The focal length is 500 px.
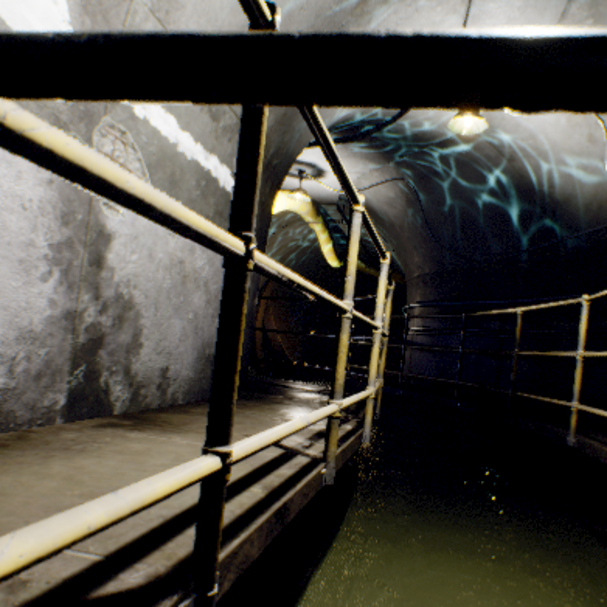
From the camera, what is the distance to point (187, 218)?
86cm

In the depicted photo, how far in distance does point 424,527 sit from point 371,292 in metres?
16.9

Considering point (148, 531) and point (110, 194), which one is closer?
point (110, 194)

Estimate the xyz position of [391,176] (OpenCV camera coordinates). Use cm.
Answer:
(164, -226, 905)

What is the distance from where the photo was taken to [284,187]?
1058cm

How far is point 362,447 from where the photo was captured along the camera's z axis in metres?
7.76

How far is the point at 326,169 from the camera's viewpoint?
924cm

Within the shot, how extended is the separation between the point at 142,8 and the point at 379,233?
9693mm

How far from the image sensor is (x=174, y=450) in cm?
224

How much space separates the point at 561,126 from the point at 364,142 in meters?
2.89

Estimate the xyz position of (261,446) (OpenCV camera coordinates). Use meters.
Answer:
(-0.10, 0.38, 1.28)

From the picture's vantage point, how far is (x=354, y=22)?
15.0 feet

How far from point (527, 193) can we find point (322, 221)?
17.9 feet

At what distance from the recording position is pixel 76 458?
6.49 ft

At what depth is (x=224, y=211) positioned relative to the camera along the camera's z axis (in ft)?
13.8

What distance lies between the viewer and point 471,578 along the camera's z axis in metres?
3.27

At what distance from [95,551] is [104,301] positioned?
6.34 feet

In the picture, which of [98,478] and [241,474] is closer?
[98,478]

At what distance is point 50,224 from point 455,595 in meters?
3.17

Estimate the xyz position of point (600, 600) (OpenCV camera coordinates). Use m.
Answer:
(2.02, 2.02, 3.03)

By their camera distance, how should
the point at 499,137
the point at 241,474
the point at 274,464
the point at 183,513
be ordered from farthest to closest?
the point at 499,137, the point at 274,464, the point at 241,474, the point at 183,513

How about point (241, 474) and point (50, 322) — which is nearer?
point (241, 474)

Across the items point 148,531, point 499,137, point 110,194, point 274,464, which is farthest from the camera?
point 499,137
